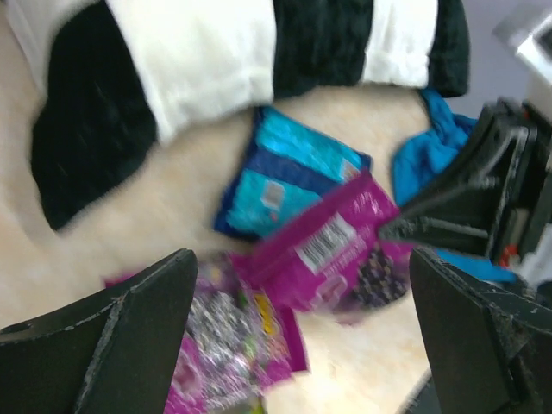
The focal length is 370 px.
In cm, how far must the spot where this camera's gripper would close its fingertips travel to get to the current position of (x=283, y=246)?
16.1

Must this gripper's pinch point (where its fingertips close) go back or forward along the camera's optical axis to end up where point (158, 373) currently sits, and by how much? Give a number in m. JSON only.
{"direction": "back", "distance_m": 0.036}

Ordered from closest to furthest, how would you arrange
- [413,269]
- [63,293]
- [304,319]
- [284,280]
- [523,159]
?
[413,269] < [523,159] < [284,280] < [63,293] < [304,319]

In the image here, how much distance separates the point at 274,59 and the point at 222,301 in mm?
253

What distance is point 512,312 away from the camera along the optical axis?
7.8cm

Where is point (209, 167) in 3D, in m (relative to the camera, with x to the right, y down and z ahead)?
(-0.081, -0.048, 0.462)

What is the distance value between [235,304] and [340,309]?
0.311 ft

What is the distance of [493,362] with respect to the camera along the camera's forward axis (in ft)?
0.264

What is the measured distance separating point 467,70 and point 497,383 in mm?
646

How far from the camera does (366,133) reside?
0.570 metres

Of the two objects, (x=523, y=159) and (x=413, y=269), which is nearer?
(x=413, y=269)

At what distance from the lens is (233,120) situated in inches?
19.55

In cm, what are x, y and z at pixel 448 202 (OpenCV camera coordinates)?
(12.2, -0.3, 25.5)

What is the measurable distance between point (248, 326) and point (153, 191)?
190 millimetres

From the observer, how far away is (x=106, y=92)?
0.310 m

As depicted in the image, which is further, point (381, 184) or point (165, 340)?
point (381, 184)

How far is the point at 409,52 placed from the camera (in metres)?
0.513

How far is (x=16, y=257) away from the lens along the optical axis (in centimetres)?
36.3

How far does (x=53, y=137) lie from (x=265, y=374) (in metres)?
0.275

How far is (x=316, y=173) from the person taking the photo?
46.7 centimetres

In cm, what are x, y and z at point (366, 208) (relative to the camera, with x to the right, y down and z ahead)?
(6.9, 0.1, 28.2)

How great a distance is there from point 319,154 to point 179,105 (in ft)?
0.642

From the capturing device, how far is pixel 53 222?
33.7 centimetres

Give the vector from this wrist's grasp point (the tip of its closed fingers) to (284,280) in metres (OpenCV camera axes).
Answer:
(-0.003, 0.040, 0.152)

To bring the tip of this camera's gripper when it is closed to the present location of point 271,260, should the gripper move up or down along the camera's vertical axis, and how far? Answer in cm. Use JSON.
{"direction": "down", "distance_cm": 2.6}

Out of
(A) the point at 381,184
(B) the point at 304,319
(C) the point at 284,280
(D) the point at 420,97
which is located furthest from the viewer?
(D) the point at 420,97

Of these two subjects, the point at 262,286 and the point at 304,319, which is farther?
the point at 304,319
